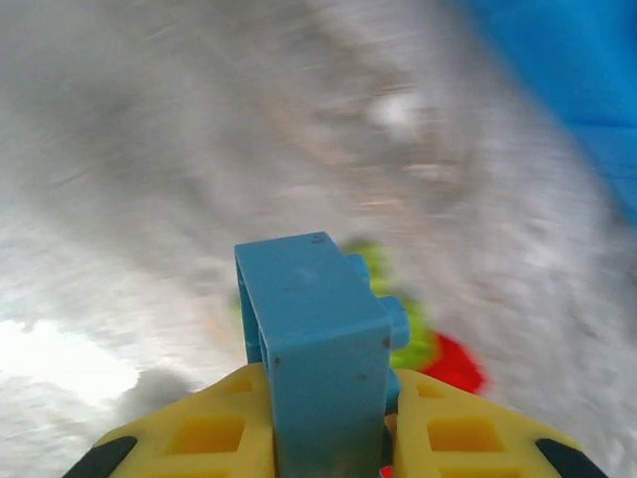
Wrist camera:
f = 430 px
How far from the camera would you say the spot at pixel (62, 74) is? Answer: ~123 millimeters.
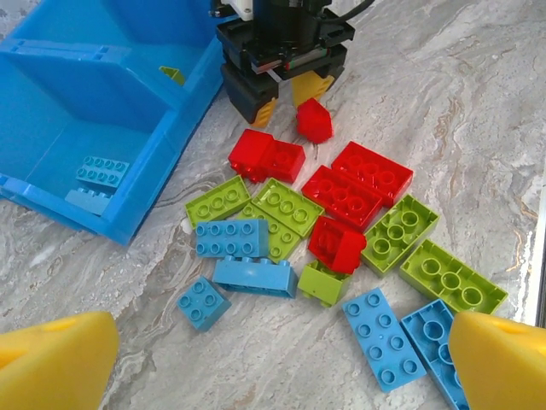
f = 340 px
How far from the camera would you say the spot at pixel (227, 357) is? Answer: ~272 millimeters.
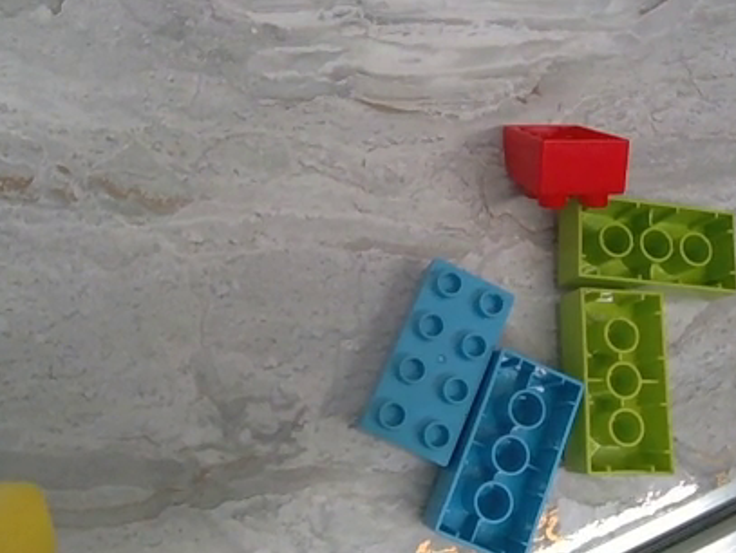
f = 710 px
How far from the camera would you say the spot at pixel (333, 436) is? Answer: ~247 millimeters.
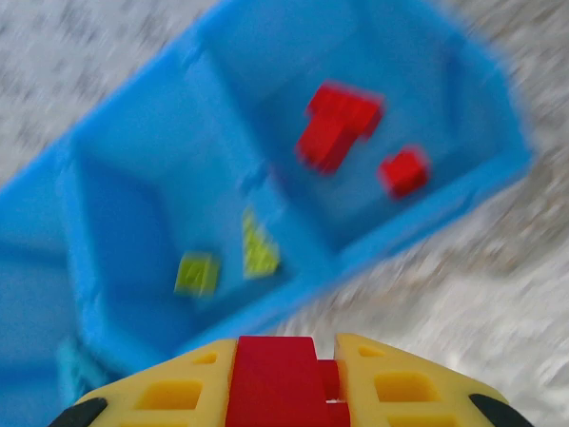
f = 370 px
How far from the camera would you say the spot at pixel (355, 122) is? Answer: ~323 millimeters.
